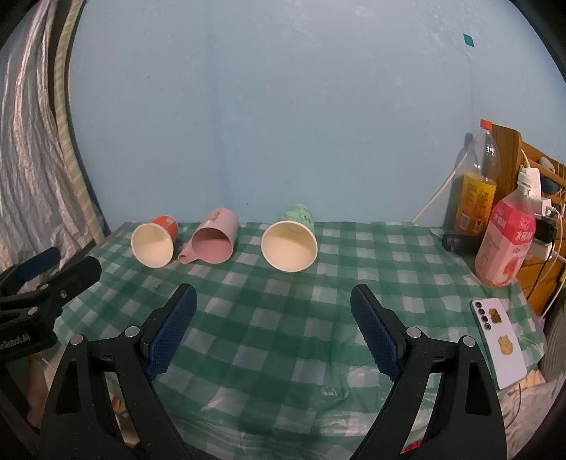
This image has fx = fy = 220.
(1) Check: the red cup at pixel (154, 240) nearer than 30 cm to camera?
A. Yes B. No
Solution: B.
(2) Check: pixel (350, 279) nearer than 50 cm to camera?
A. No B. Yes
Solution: B.
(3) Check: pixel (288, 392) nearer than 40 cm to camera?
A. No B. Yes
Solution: B.
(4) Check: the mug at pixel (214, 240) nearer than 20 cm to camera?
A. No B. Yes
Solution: A.
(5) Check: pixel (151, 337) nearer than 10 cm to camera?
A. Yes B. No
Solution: A.
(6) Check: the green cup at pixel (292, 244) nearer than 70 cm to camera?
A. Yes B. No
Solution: A.
